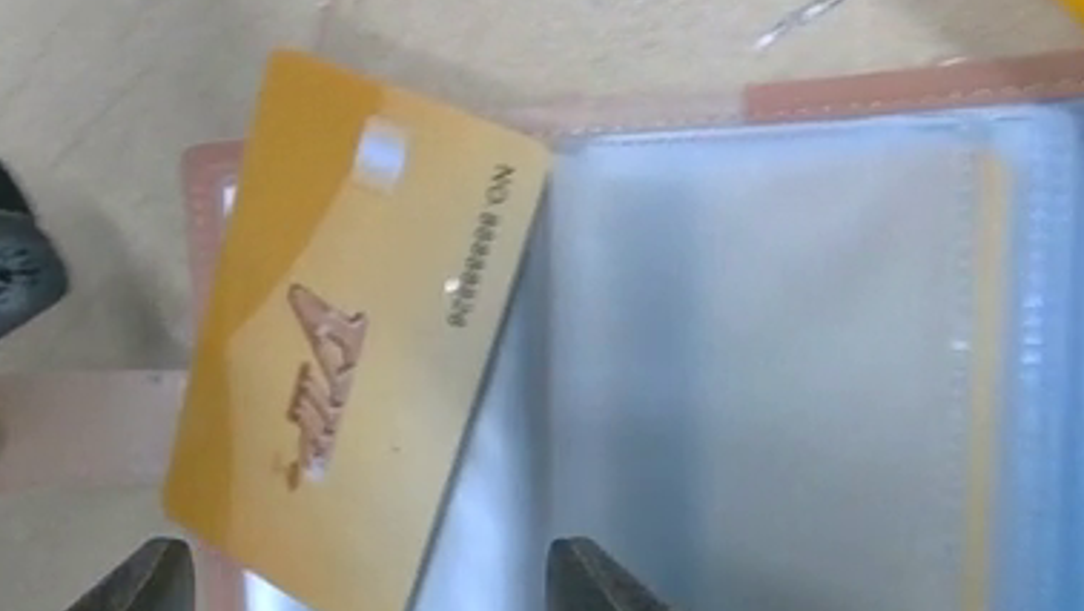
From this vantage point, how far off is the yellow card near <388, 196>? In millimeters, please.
195 millimeters
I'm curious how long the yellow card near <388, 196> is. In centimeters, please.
8.6 centimeters
